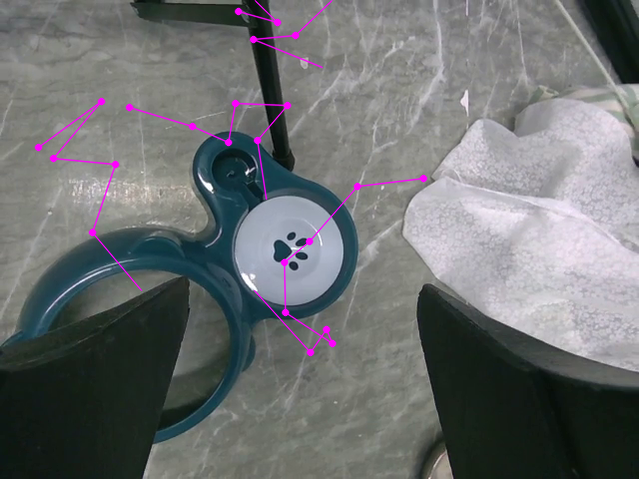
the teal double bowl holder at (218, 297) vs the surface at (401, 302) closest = the teal double bowl holder at (218, 297)
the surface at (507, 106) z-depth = 42.5 cm
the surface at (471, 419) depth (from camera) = 9.5 cm
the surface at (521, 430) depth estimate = 7.2 cm
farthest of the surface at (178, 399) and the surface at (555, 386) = the surface at (178, 399)
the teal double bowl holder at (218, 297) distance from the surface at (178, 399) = 9.5 cm
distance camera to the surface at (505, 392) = 7.8 cm
